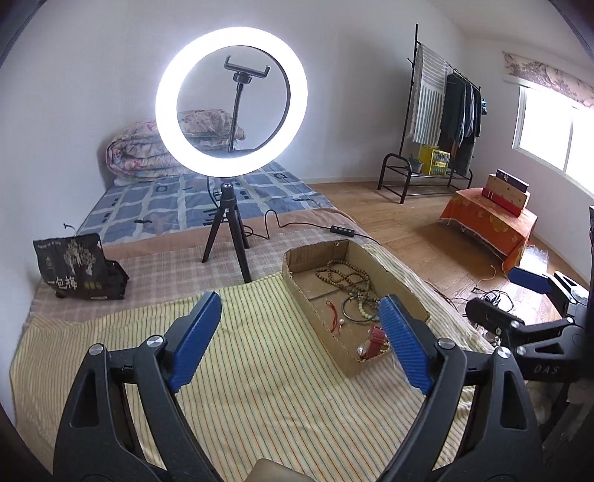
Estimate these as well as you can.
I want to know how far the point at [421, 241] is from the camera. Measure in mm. About 1306 mm.
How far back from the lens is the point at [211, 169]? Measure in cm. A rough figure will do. About 35 cm.
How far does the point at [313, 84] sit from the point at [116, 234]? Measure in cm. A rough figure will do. About 169 cm.
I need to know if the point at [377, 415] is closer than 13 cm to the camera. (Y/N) N.
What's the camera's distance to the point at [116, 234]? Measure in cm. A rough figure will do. About 55 cm.
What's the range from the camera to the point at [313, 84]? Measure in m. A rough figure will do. About 1.54 m.
